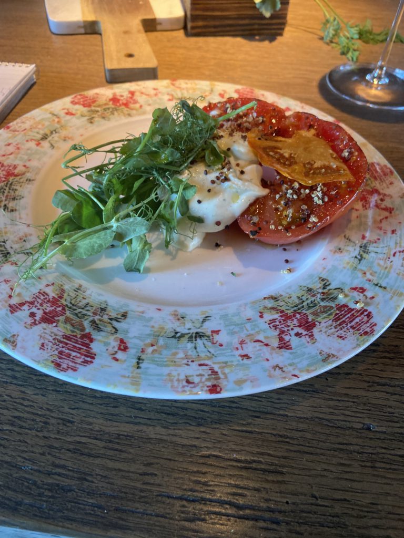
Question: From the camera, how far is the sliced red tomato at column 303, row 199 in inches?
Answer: 15.3 inches

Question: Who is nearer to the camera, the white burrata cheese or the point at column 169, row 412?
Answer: the point at column 169, row 412

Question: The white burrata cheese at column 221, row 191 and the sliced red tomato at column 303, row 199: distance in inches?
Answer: 2.1 inches

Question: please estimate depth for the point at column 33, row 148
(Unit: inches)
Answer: 17.0 inches

